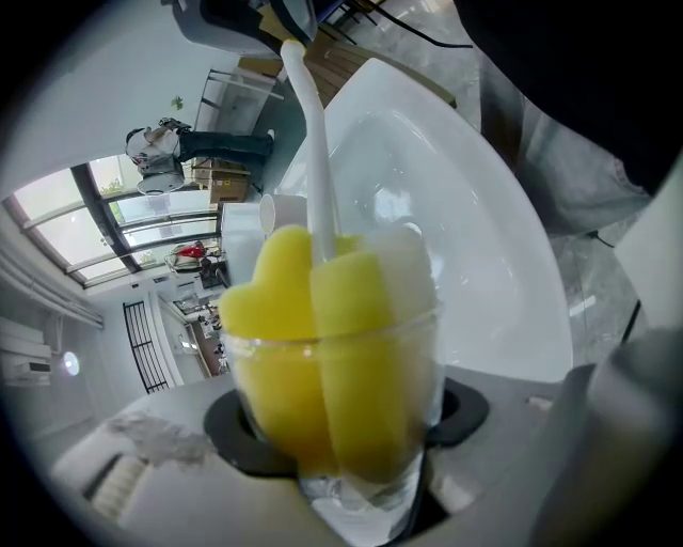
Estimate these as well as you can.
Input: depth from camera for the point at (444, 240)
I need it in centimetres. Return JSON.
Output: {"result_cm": 20.6}
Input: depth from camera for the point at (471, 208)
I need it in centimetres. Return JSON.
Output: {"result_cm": 17.3}
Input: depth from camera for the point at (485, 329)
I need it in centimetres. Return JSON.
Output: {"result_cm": 17.7}
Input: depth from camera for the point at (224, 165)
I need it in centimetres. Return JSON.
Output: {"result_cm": 140.1}
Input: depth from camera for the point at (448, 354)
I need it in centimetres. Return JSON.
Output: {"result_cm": 21.6}
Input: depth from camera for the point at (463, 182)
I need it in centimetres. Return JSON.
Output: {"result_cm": 17.0}
